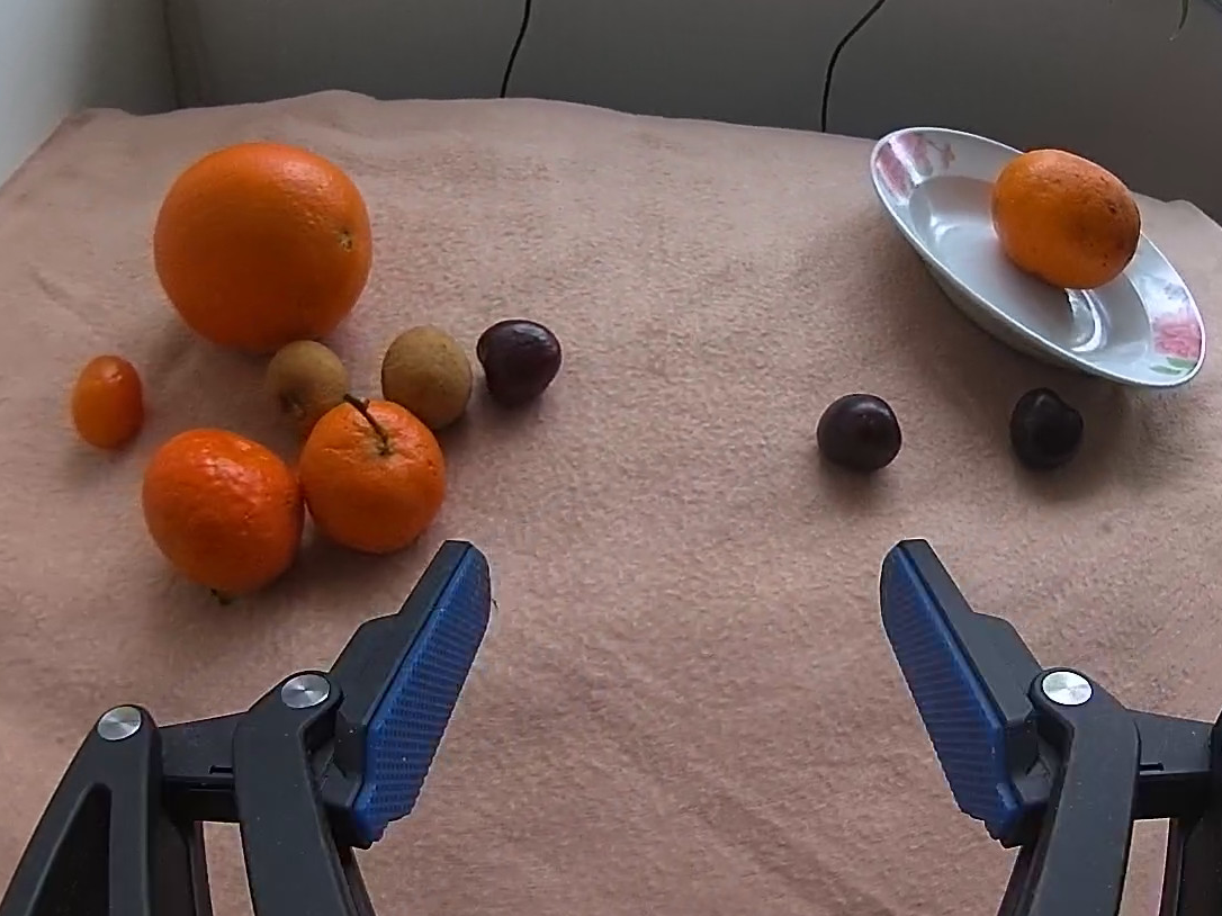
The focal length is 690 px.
**Which way should the large orange @ x=263, y=243 slide to get closer to the centre of the photo, left or right?
a) right
b) left**
a)

**Suppose the planner mirrors the frame horizontally. Which side, left or right, holds the large orange @ x=263, y=243?
a) right
b) left**
a)

**With y growing downward, would a filter keeping objects whose y is greater than the y of the dark fruit @ x=857, y=431 keep the large orange @ x=263, y=243?
a) no
b) yes**
a)

**If both were moved onto an empty tray, which would take up more of its surface, the large orange @ x=263, y=243 or the dark fruit @ x=857, y=431?
a) the large orange
b) the dark fruit**
a)

